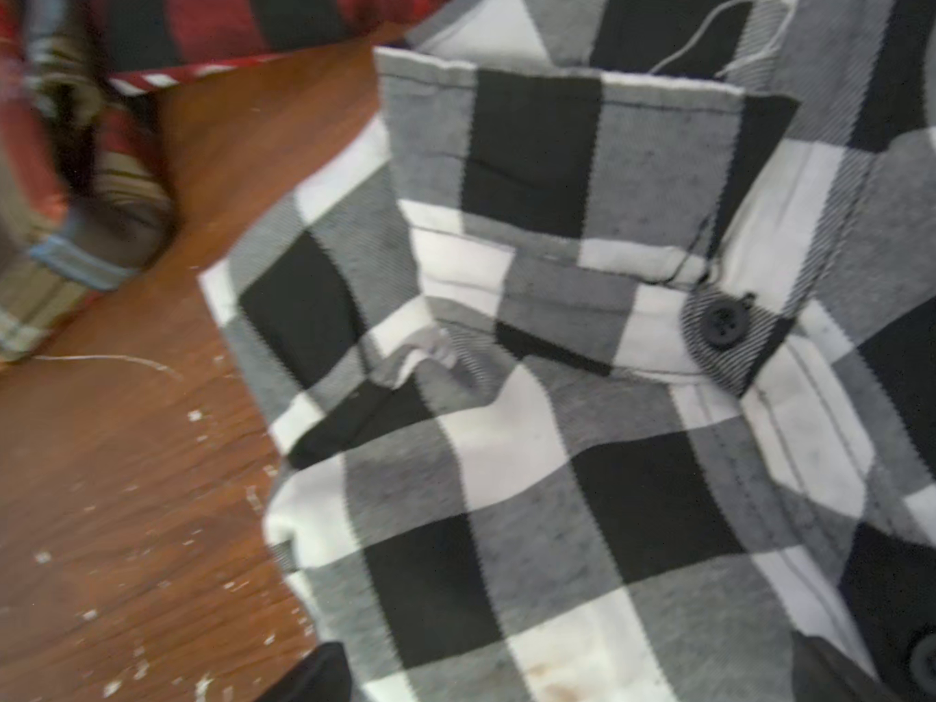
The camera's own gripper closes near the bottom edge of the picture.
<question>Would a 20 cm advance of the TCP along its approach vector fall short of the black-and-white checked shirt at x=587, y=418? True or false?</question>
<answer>False</answer>
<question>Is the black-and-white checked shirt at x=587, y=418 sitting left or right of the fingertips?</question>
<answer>Right</answer>
